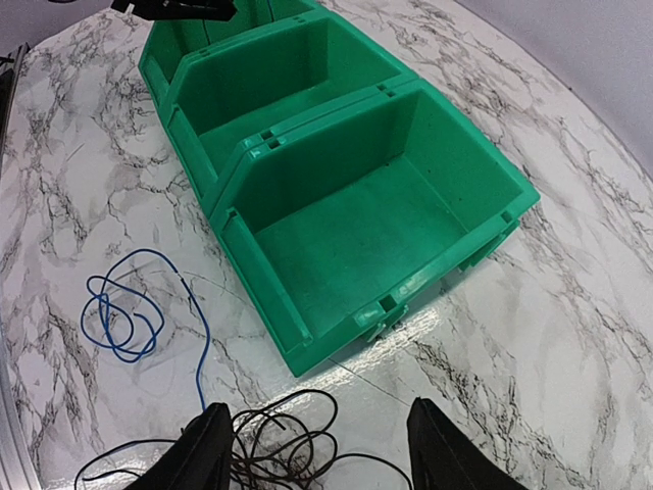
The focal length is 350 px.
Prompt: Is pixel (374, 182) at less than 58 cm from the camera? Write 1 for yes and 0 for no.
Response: 1

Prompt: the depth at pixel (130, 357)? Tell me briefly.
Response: The distance from the camera to pixel (130, 357) is 22.4 cm.

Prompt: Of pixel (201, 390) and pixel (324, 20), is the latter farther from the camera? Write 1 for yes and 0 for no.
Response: 1

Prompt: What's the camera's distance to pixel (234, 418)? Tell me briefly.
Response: In camera coordinates, pixel (234, 418) has a depth of 20.7 cm.

